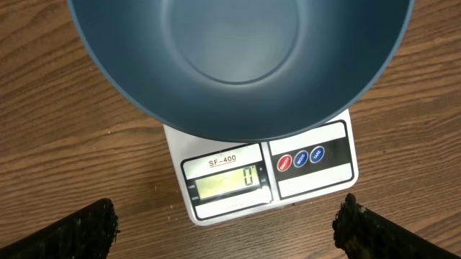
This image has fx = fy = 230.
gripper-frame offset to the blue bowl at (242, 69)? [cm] You'd move 0.9 centimetres right, 3.5 centimetres up and 11.1 centimetres forward.
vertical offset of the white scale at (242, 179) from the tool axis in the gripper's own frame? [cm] Move the gripper 5.2 centimetres down.
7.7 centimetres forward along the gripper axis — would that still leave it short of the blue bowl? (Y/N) Y
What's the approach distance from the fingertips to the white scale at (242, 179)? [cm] Approximately 8.8 centimetres.
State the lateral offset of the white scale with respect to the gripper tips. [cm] Estimate: 1.0 centimetres right.
